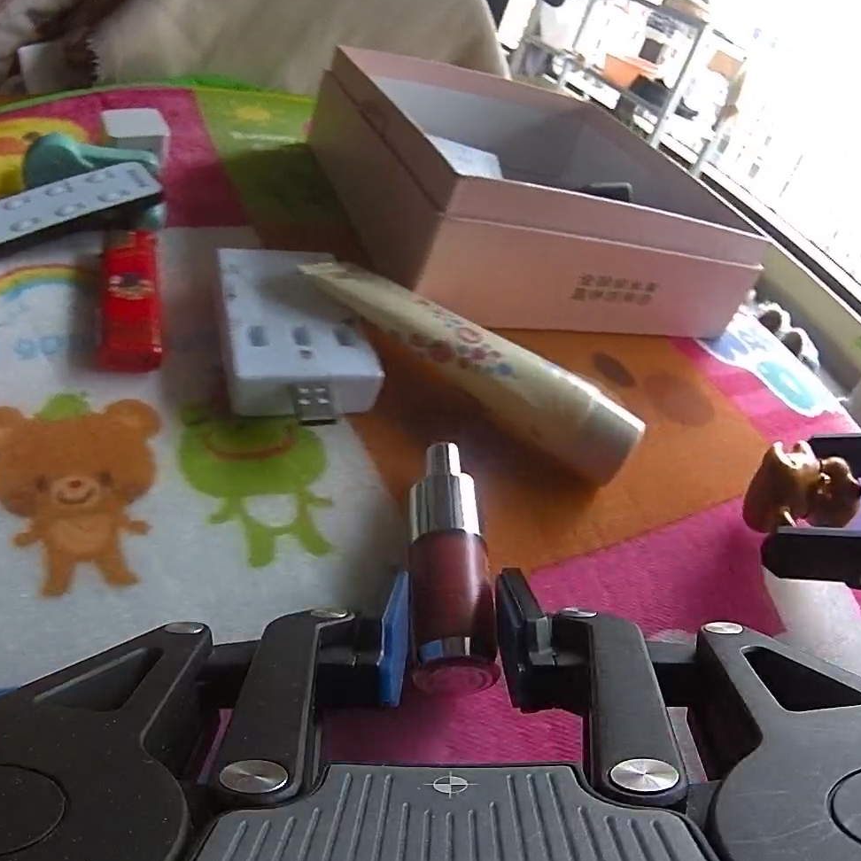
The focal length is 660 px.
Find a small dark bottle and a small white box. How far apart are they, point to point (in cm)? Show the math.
Small dark bottle: pixel (453, 592), depth ≈ 12.8 cm
Small white box: pixel (137, 128), depth ≈ 28.7 cm
Offset in the image plane ≈ 24.2 cm
Depth offset = 28.7 - 12.8 = 15.9 cm
Distance = √(offset in the image plane² + depth offset²) = √(24.2² + 15.9²) = 29.0 cm
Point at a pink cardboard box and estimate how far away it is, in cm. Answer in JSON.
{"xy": [512, 248], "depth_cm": 25.4}
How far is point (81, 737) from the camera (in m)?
0.06
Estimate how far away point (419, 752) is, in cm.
14.0
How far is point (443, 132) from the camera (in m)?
0.40
